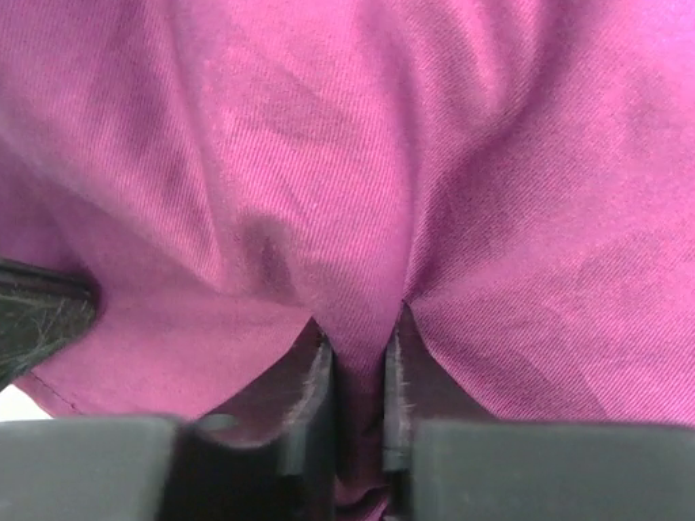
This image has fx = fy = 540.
depth at point (155, 45) ... 5.3 inches
point (688, 122) depth estimate ... 4.6 inches
point (265, 274) distance from viewpoint ... 5.5 inches
